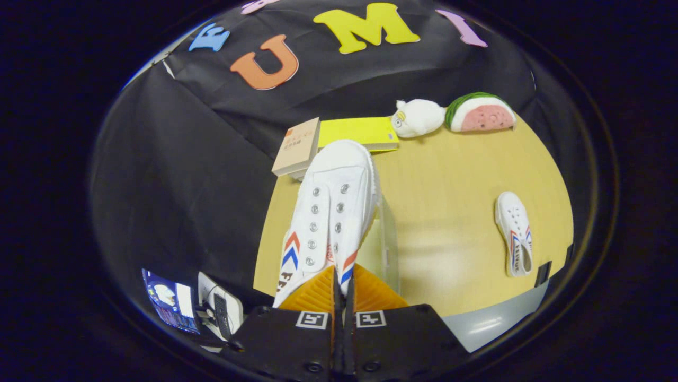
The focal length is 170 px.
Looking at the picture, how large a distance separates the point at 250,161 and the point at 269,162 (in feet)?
0.504

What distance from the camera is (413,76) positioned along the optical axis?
1.608 feet

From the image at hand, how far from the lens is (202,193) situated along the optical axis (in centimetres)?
67.8

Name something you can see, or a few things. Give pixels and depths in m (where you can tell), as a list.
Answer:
- white shoe (331, 212)
- watermelon plush (481, 112)
- yellow book (360, 131): 0.544 m
- wood table (450, 180): 0.418 m
- tan book (298, 146): 0.570 m

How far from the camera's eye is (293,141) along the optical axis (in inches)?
23.78

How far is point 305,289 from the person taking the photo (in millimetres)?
99

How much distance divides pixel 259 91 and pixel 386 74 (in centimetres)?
59.7

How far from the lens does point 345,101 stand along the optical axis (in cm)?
66.7

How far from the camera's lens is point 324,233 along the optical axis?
14.3cm

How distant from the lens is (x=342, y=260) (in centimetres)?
12.4

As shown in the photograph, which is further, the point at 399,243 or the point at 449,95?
the point at 449,95

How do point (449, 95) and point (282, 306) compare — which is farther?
point (449, 95)

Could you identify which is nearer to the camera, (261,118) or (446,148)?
(446,148)

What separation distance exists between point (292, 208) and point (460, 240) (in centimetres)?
55.0

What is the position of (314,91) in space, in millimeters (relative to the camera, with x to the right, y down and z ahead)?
(-131, -534, 627)

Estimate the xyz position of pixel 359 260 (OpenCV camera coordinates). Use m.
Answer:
(0.038, 0.187, 0.395)

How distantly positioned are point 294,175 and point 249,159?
1.902 feet

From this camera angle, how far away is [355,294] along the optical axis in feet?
0.310
